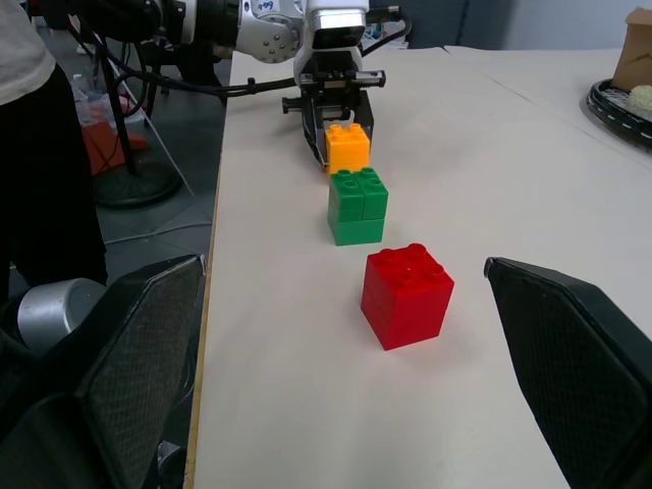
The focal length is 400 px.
The z-distance from the camera to the red cube seen at (x=406, y=294) is 6.8 inches.
The z-distance from the camera to pixel (x=191, y=285) is 3.5 inches.
The z-distance from the camera to pixel (x=341, y=110) is 14.4 inches.
The z-distance from the camera to pixel (x=16, y=323) is 13.6 inches.
